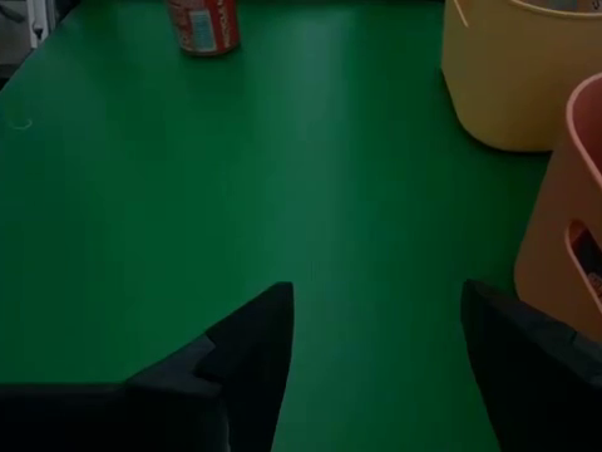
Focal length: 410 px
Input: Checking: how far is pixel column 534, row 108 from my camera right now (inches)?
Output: 10.8 inches
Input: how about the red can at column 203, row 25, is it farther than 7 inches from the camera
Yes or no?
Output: Yes
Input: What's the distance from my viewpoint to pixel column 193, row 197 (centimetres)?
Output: 30.4 centimetres
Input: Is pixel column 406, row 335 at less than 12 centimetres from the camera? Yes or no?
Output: No
